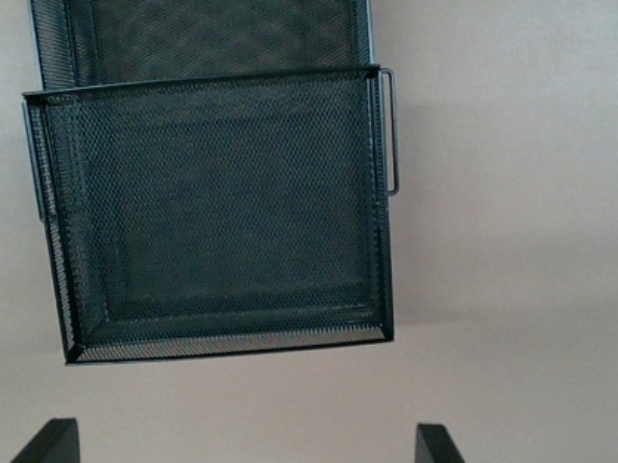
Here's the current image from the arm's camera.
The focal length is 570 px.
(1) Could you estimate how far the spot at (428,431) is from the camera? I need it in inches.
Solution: 5.7
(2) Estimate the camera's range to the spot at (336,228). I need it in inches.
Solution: 21.3
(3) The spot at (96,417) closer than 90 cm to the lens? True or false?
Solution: True.
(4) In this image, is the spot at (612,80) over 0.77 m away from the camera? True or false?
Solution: False.
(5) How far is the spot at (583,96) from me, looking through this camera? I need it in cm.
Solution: 55.1
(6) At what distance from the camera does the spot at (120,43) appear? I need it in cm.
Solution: 52.5
